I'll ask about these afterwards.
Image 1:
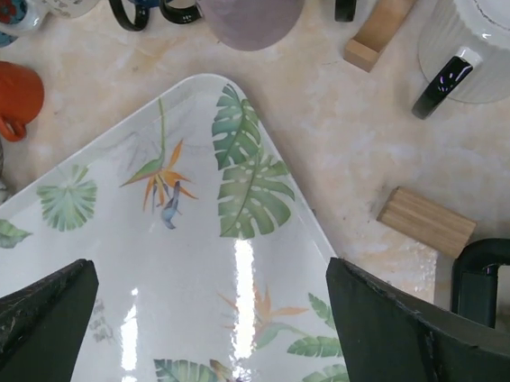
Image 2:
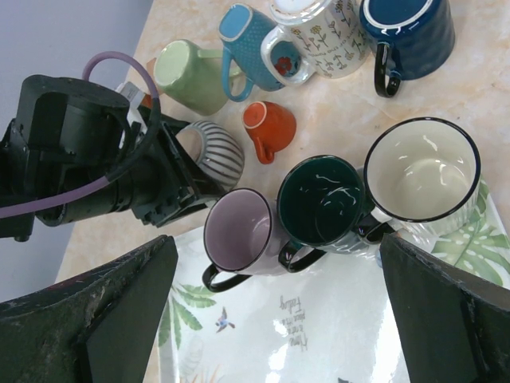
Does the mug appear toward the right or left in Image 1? left
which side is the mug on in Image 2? right
